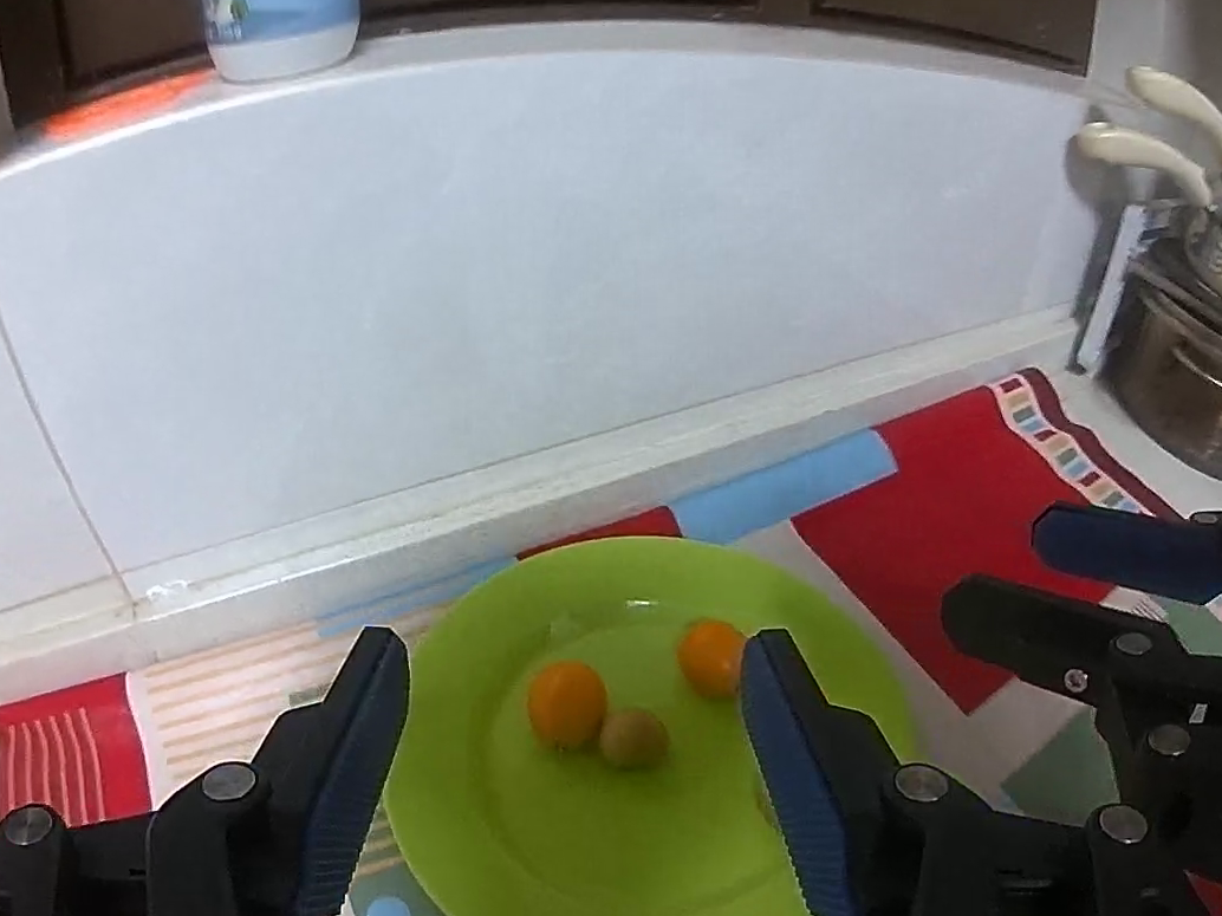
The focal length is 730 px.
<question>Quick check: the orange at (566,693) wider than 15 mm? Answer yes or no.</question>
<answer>yes</answer>
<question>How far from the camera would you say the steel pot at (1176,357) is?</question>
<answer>Close to 411 mm.</answer>
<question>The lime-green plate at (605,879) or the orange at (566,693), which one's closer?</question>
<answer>The lime-green plate is the nearer one.</answer>
